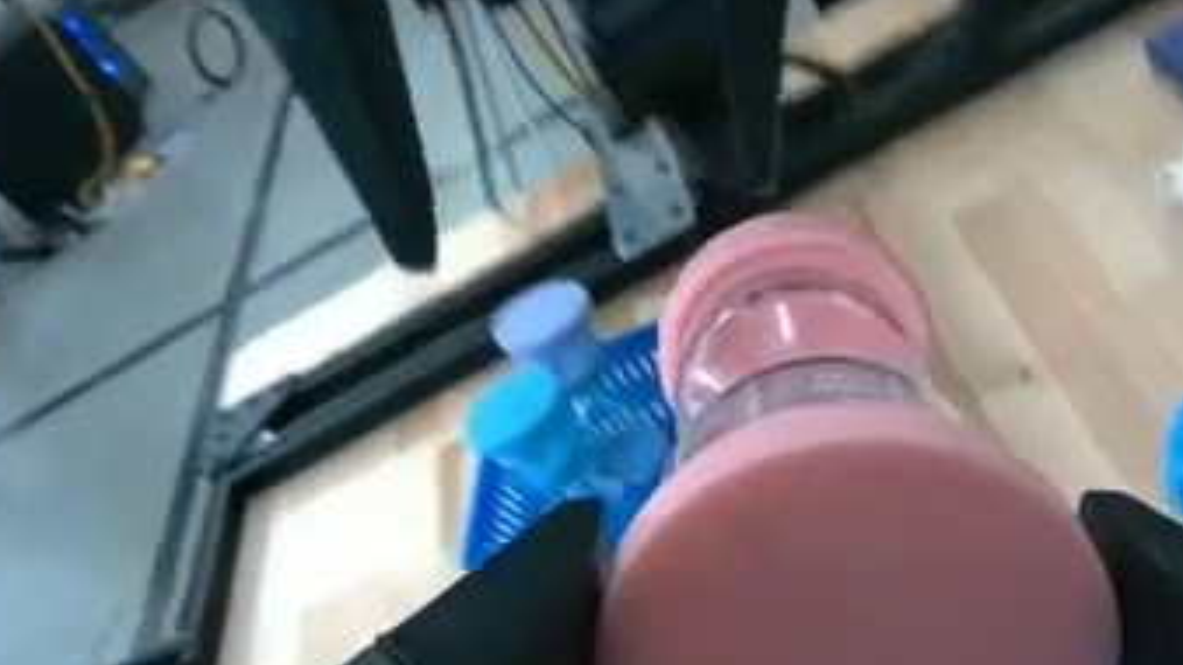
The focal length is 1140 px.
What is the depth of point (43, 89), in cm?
388.1
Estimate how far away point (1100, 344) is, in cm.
47.5
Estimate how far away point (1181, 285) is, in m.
0.477
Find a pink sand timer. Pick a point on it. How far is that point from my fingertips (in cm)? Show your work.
Where the fingertips would meet: at (850, 541), depth ≈ 11.0 cm
Pink sand timer: at (820, 526), depth ≈ 8.9 cm
Forward = object depth - fingertip depth = 8.9 - 11.0 = -2.1 cm
Right of the fingertips ≈ -0.4 cm
Down from the fingertips ≈ -0.5 cm
Distance = sqrt(forward^2 + right^2 + down^2) = sqrt((-2.1)^2 + (-0.4)^2 + (-0.5)^2) = 2.2 cm
